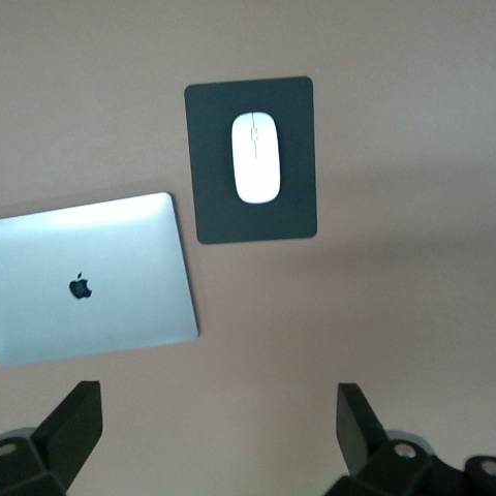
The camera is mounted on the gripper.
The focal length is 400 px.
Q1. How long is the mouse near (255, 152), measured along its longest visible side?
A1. about 11.5 centimetres

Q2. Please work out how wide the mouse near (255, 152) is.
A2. about 5.9 centimetres

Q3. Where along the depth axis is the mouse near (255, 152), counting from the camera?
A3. about 50.5 centimetres

